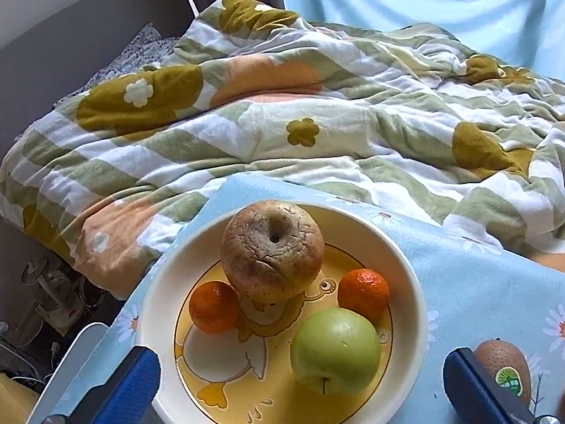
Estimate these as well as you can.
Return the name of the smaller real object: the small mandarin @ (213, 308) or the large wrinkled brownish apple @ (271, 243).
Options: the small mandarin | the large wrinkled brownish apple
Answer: the small mandarin
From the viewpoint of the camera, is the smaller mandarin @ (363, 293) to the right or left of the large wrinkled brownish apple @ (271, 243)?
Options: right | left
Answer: right
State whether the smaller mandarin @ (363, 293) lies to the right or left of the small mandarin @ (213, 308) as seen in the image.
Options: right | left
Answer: right
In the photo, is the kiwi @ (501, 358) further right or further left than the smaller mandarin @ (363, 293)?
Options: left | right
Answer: right
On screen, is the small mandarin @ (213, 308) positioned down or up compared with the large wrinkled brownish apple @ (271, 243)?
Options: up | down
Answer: down
